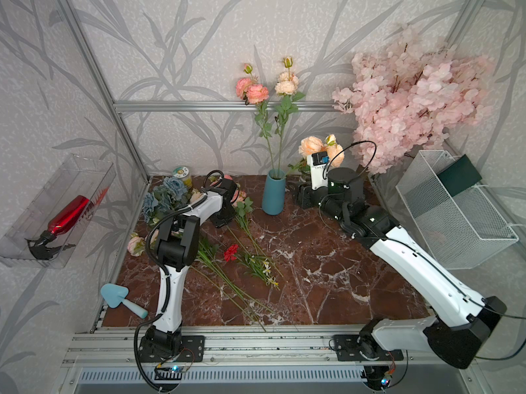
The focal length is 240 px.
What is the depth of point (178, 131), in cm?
107.4
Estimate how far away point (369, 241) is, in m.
0.489
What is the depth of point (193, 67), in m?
0.872
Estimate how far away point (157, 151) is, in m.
1.146
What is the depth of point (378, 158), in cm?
76.5
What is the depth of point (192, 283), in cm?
88.8
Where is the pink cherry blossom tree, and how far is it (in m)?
(403, 95), 0.742 m
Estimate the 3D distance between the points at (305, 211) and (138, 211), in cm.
77.3
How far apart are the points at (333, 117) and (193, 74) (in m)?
0.591
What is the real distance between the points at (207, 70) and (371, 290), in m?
0.992
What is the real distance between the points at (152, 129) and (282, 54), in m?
0.617
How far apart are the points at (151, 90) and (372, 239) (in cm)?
91.4
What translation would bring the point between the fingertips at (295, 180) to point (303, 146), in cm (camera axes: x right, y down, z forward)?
3.1, -10.8, 3.8
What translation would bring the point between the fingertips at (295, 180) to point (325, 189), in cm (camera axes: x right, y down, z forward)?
5.3, 3.1, -11.0
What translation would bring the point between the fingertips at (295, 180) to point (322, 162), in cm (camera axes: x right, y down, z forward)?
4.4, -3.3, -12.2
